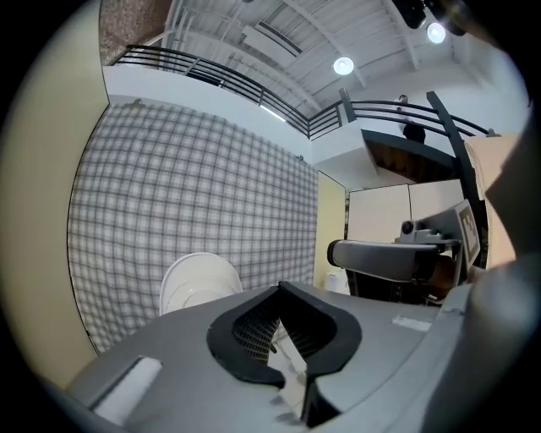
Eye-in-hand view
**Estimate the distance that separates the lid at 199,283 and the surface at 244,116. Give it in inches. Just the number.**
73.6

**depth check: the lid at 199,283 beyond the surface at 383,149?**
No

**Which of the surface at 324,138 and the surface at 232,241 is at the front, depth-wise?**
surface at 232,241

